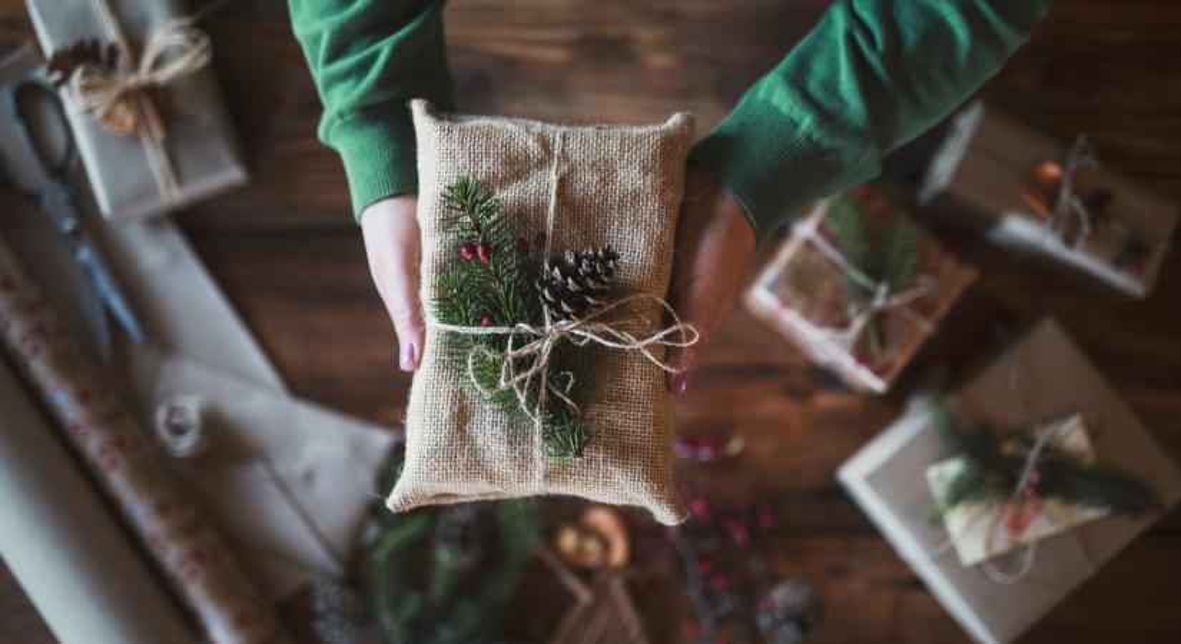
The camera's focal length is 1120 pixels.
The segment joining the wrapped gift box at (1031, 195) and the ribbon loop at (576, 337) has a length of 54cm.
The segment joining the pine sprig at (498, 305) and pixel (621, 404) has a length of 10cm.
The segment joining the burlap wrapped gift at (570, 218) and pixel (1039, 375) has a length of 53cm.
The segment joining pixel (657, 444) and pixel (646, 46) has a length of 52cm.
